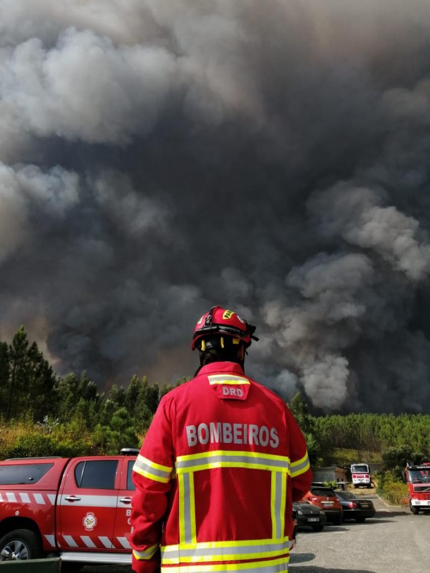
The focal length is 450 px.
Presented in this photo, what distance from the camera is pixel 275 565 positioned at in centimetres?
230

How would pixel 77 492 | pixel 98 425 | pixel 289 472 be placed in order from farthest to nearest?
pixel 98 425 > pixel 77 492 > pixel 289 472

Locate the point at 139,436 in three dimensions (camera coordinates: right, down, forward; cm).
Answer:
(-545, 1082, 3262)

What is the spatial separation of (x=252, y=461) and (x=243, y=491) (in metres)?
0.15

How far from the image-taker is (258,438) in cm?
243

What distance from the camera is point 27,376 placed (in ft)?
134

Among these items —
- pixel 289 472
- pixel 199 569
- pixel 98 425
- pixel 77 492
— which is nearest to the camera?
pixel 199 569

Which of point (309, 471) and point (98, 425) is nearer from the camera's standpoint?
point (309, 471)

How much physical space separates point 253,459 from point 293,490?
1.87 ft

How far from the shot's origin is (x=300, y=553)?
35.5 ft

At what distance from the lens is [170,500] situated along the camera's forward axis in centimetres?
230

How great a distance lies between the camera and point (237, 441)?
2357 millimetres

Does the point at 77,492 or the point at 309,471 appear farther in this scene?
the point at 77,492

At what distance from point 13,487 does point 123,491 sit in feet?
6.16

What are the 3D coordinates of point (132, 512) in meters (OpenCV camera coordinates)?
(-0.41, 1.13, 2.26)

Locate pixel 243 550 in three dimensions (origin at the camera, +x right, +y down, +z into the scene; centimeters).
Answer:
(14, 128, 219)

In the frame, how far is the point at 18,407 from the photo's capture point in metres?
40.3

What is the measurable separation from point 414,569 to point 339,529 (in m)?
9.12

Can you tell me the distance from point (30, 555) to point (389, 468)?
66.8 meters

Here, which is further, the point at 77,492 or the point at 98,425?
the point at 98,425

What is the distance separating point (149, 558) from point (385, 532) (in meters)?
15.5

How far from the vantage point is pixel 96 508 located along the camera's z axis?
7562 millimetres

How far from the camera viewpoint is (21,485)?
780 centimetres
